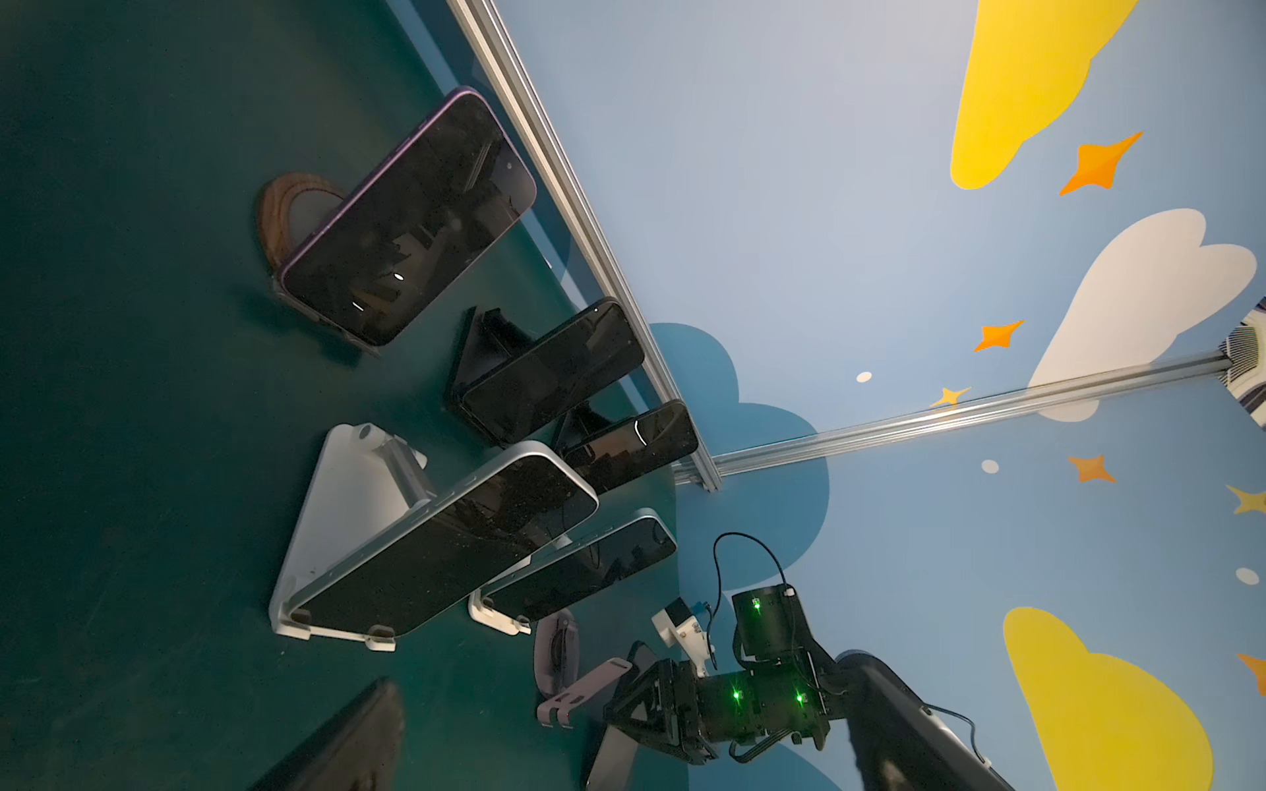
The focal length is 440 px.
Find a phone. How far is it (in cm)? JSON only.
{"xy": [450, 190], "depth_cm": 24.1}
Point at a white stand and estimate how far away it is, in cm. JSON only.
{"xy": [371, 482], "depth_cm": 26.5}
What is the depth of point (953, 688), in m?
0.646
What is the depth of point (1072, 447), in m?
0.754
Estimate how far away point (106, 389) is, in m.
0.175
